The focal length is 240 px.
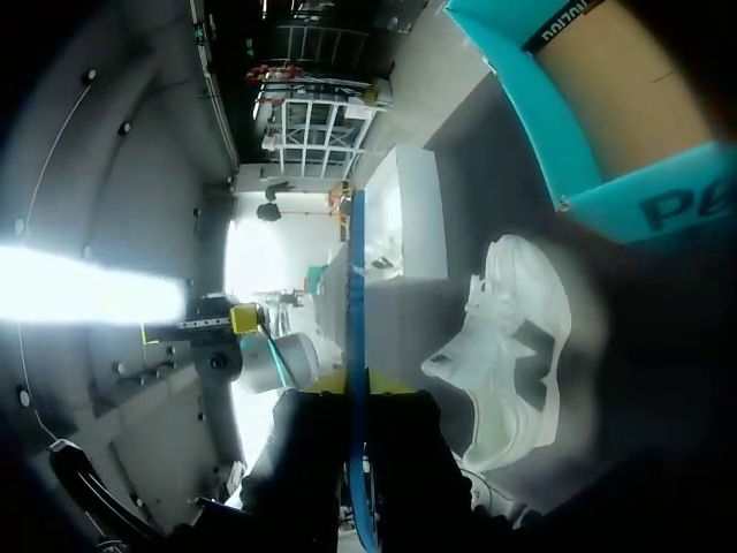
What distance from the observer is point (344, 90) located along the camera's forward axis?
2.581 meters

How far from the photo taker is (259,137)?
170.07 inches

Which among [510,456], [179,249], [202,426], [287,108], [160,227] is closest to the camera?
[510,456]

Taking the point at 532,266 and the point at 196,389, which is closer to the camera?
the point at 532,266

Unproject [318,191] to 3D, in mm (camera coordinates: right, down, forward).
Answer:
(-919, -1903, 5004)

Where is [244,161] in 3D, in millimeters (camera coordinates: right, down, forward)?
(-2730, -2769, 4789)

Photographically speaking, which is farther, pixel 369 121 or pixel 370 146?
pixel 370 146

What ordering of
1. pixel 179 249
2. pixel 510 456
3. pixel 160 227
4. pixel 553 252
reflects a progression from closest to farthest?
pixel 510 456 < pixel 553 252 < pixel 160 227 < pixel 179 249

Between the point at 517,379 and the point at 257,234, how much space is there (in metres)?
5.043

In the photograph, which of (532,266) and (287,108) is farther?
(287,108)

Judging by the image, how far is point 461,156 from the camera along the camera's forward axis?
39.1 centimetres

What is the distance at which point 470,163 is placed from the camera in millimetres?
368

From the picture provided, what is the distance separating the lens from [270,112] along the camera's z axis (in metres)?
3.845

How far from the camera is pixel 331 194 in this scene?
5078 millimetres

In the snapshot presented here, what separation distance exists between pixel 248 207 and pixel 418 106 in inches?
155.03

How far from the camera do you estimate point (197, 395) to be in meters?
3.746

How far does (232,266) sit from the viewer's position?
4.370m

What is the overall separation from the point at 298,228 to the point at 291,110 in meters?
2.411

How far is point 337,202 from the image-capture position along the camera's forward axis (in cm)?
511.0

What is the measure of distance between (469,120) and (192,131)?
13.461ft

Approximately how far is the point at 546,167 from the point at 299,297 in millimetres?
1867

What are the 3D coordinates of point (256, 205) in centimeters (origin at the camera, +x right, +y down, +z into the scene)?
(-220.1, -155.5, 463.9)

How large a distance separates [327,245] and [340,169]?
1.802 m
